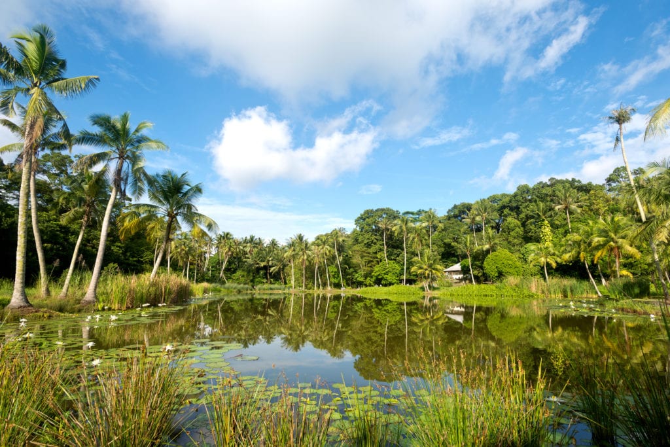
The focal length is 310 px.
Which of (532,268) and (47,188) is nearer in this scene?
(47,188)

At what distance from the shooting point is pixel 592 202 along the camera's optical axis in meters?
44.8

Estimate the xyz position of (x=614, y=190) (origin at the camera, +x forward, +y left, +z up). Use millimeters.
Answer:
(53656, -47791, 5715)

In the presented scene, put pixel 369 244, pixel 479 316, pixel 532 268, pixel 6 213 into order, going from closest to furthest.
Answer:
pixel 479 316 → pixel 6 213 → pixel 532 268 → pixel 369 244

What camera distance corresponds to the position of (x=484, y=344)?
909 cm

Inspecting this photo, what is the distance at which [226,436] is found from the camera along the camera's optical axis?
238 centimetres

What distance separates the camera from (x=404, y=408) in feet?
13.5

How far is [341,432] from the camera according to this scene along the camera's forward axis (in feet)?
12.1

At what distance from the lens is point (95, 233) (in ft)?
94.8

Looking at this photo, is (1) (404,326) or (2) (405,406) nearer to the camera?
(2) (405,406)

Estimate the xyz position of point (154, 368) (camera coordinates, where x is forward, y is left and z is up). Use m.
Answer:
(3.20, 1.84, -1.48)

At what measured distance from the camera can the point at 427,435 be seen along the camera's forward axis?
2988mm

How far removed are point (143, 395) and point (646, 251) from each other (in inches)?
1473

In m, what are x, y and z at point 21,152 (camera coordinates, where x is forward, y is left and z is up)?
(13.75, 13.74, 3.10)

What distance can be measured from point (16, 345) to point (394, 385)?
5.58m

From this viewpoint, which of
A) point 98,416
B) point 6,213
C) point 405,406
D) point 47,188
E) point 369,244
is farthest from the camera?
point 369,244

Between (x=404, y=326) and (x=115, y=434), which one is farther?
(x=404, y=326)

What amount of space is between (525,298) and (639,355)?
74.6ft

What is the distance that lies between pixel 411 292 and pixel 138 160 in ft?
101

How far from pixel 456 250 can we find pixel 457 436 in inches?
2180

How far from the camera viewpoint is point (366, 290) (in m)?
43.2

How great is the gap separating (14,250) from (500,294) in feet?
132

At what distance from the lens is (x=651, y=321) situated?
1332 centimetres
